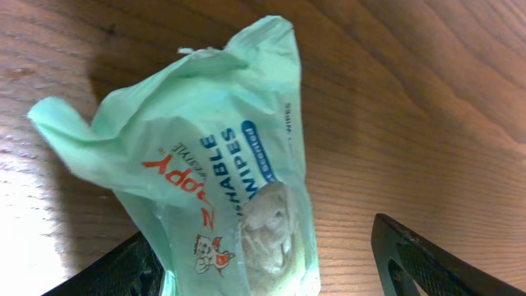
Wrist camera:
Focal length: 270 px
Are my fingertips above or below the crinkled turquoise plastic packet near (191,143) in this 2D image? below
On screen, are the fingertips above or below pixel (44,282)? above
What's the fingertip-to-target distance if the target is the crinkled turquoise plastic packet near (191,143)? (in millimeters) 46
